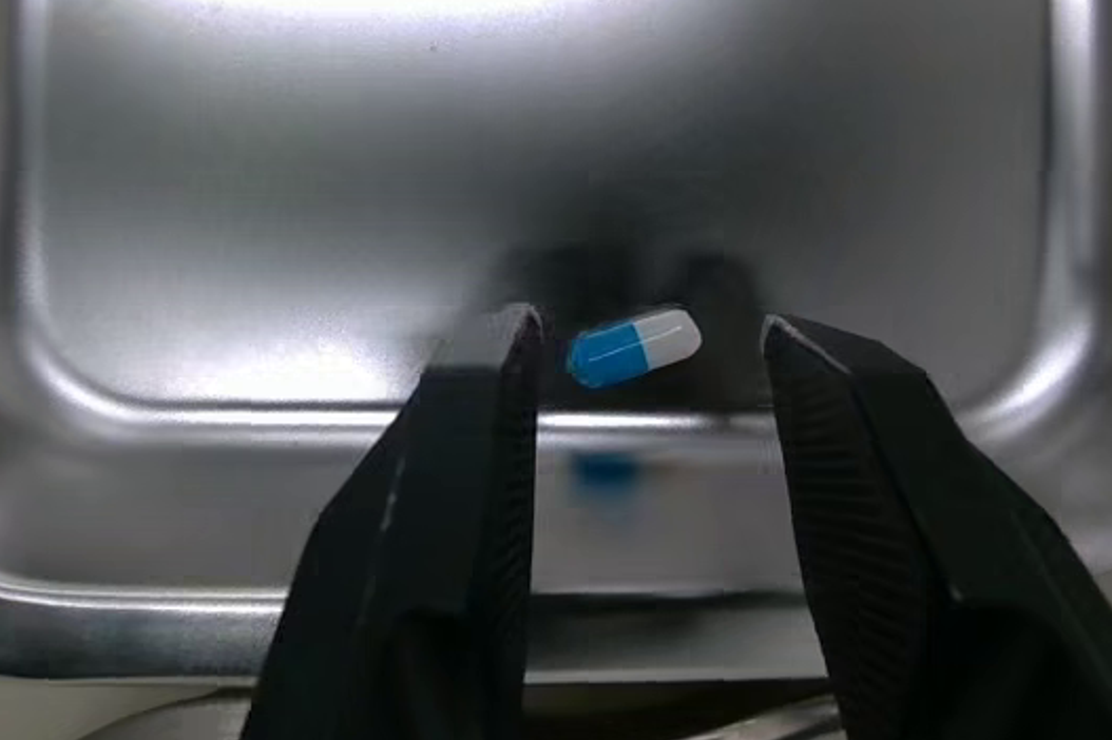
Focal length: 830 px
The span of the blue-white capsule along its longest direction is 2cm.
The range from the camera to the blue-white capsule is 12cm.
